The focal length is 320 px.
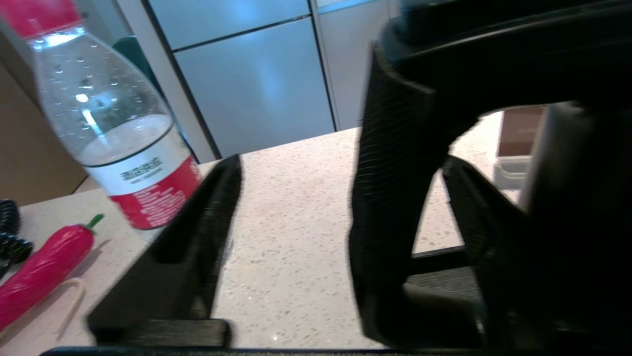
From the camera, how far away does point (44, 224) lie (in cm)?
37.5

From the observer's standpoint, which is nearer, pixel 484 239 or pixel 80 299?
pixel 484 239

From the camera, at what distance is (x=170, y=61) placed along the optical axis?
147.4 centimetres

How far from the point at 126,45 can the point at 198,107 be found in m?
0.504

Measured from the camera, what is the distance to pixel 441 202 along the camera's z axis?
0.277 metres

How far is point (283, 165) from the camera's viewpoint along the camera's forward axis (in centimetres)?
37.6

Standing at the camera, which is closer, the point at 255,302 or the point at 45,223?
the point at 255,302

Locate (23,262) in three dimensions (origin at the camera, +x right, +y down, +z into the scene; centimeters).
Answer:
(-29.9, 8.2, 32.5)

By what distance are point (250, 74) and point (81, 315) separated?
4.684ft

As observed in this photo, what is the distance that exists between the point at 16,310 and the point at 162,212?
15.6 centimetres

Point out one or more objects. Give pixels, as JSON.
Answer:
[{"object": "clear red-capped plastic bottle", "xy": [111, 124]}]

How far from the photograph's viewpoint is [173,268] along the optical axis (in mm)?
60

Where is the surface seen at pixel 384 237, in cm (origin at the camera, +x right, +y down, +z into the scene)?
(1.9, 1.5, 8.7)

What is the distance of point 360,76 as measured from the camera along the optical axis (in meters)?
1.598

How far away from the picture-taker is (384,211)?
82mm

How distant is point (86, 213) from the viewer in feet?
1.238

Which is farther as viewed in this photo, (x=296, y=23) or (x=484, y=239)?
(x=296, y=23)

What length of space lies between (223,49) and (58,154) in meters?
1.450
